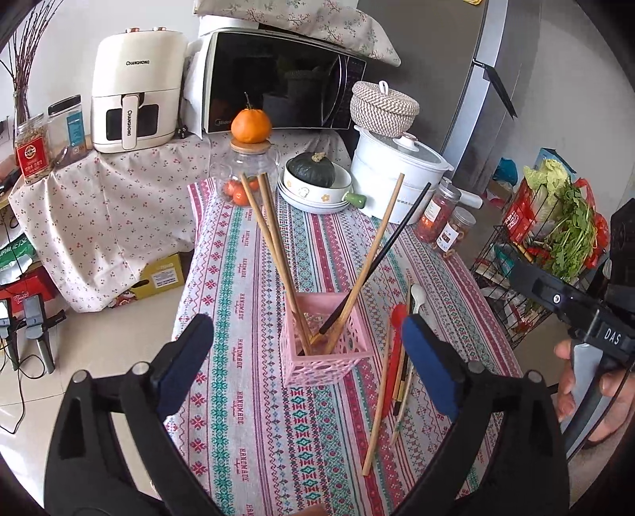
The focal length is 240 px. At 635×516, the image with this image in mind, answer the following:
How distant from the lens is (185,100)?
461mm

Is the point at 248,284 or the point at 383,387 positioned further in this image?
the point at 248,284

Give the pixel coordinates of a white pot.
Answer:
[400,174]

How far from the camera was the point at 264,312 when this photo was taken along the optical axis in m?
0.33

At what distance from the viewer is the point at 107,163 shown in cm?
38.0

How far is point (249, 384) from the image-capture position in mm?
247

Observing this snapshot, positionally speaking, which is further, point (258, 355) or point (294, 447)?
point (258, 355)

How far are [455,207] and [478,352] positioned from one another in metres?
0.31

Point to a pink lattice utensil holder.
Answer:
[320,349]

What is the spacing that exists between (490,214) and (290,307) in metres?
2.30

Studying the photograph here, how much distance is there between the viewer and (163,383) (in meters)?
0.06

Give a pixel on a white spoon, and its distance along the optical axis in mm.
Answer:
(416, 298), 387 mm

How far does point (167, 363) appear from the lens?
69 millimetres

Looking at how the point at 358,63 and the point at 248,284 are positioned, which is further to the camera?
the point at 358,63

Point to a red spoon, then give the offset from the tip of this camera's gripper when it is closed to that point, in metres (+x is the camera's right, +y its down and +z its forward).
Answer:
[397, 349], offset (0.129, 0.108, 0.180)

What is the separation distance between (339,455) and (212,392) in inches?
6.31

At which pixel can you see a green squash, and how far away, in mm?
(314, 179), 470 mm

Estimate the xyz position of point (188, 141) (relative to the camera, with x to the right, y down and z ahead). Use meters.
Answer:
(-0.287, -0.263, 0.500)

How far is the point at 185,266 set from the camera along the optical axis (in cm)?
63.9

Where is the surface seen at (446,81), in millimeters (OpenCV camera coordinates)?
(426, -513, 518)

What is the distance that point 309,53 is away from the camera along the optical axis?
1.476 ft

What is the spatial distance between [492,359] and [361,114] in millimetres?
572

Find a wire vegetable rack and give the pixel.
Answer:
(547,245)
